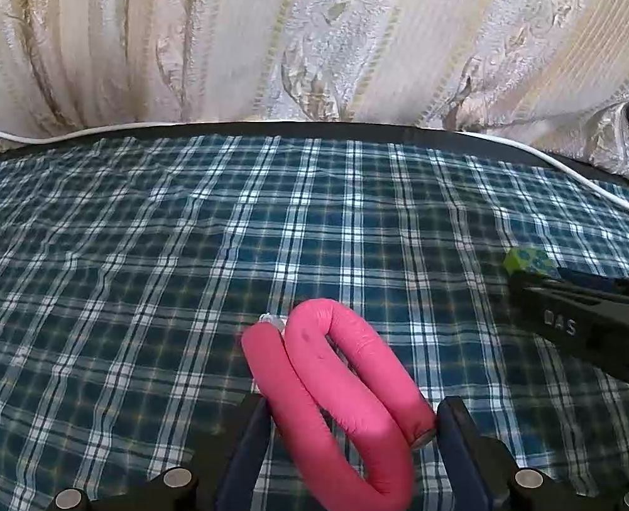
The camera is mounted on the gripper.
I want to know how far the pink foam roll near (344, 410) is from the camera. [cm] I'd say 10.6 centimeters.
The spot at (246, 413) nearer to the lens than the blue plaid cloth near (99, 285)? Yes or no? yes
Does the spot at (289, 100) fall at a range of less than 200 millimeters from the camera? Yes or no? no
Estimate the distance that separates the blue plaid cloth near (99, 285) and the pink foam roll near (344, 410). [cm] About 18.5 centimeters apart.
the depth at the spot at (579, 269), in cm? Estimated at 23.9 centimeters.
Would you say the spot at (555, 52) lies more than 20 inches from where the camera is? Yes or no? no
